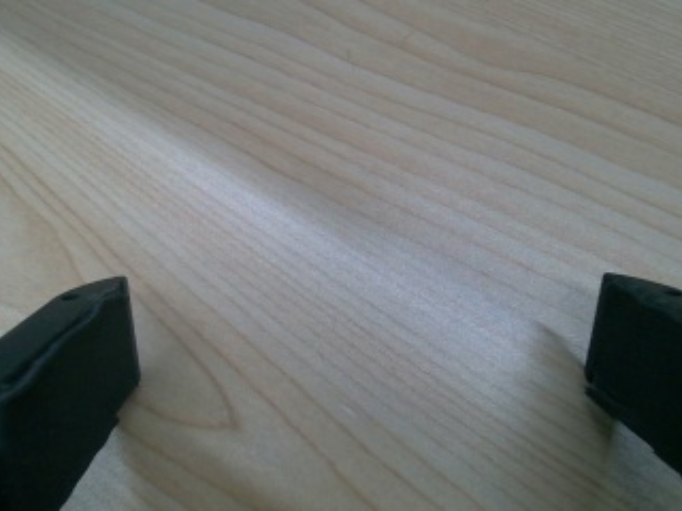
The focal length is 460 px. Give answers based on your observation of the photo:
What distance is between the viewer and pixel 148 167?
0.470ft

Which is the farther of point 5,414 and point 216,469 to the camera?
point 216,469

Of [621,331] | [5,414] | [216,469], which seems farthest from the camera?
[216,469]

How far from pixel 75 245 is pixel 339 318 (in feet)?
0.261

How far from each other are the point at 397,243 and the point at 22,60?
15.1 cm

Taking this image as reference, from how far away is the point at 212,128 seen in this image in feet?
0.493

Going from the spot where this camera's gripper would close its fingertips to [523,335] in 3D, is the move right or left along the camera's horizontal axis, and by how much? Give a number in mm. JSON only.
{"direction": "right", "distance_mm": 44}

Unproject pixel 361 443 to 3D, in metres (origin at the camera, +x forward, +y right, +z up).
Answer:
(0.111, 0.005, -0.045)

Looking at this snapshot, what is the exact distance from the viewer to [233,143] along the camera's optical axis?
0.148 meters

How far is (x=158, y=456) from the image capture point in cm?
10.7

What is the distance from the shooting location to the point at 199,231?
13.4cm

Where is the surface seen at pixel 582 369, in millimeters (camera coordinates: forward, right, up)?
(120, 61, -29)

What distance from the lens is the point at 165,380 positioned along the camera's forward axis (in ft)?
0.378

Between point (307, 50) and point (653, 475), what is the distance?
0.520ft

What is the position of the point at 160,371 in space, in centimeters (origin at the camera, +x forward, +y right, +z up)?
(11.6, -4.6, -3.0)

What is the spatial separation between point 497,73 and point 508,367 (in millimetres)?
105

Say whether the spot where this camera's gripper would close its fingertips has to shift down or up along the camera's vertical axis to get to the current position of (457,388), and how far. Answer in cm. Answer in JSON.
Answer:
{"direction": "down", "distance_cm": 2.7}

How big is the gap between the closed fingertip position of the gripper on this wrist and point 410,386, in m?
0.030

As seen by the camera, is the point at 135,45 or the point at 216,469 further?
the point at 135,45

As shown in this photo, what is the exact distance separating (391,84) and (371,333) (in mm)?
90

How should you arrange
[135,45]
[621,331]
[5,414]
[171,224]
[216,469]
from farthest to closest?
[135,45] → [171,224] → [216,469] → [621,331] → [5,414]

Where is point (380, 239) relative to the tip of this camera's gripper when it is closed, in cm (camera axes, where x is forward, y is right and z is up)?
(2.2, 0.8, 1.1)

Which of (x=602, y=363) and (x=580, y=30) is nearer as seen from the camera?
(x=602, y=363)

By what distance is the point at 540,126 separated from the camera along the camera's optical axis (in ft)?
0.511

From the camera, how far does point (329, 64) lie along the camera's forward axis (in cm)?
16.5

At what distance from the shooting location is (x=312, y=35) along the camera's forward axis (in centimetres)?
17.2

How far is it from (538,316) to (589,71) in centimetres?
9.9
